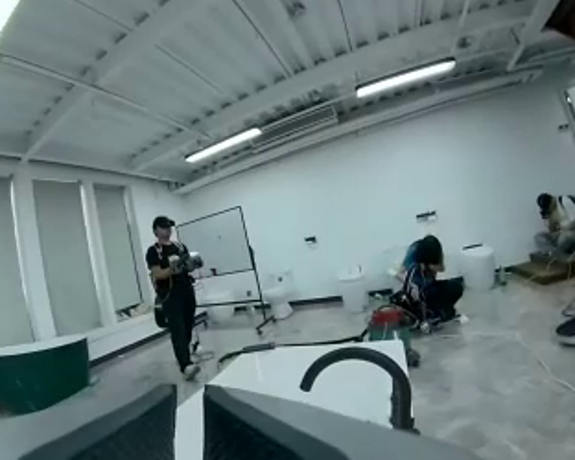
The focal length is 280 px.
Camera-to-white bathtub at (279, 376) range in meters?
1.12
Tell me the distance between the white bathtub at (279, 376) and the black curved faucet at (398, 389). Answer in meters.
0.75
The black curved faucet at (398, 389) is less than 0.77 metres from camera, true? Return a boolean.
true
Depth of pixel (229, 109) from the viewer in meters?
3.51
Estimate the camera's range to pixel (111, 59). Answer in meters.
1.80
Is it more than 2 metres from the camera to pixel (111, 324)? Return a boolean.
true
Estimate the camera's range to pixel (310, 76). Answer in meters.
3.21
By how much does the camera's distance to pixel (105, 321) exceed its distance to pixel (35, 96) in meters?
1.43
